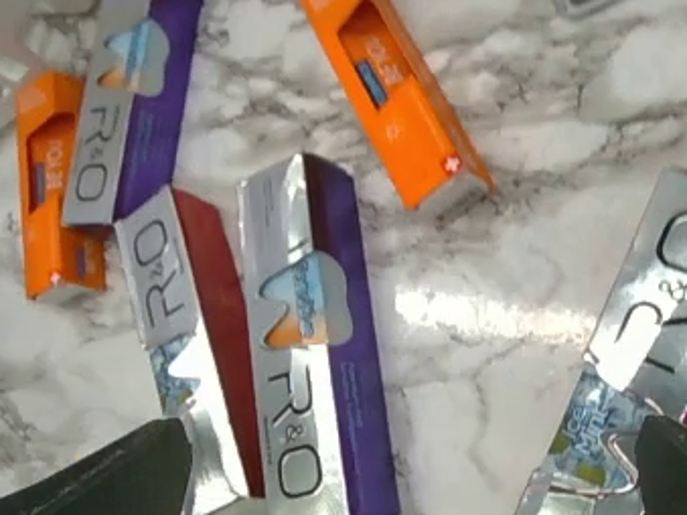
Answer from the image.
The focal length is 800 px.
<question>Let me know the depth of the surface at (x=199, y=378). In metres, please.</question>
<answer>Approx. 0.421 metres.</answer>
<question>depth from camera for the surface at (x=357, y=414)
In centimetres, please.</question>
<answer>Approx. 37.6 centimetres.</answer>
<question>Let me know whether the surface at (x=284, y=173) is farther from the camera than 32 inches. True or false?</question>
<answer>False.</answer>
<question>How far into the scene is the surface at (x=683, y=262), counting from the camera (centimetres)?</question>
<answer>Approx. 28.9 centimetres.</answer>
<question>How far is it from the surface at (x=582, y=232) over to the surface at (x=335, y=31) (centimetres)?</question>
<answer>Approx. 17.2 centimetres.</answer>
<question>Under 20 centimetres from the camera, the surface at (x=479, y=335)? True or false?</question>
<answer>False.</answer>
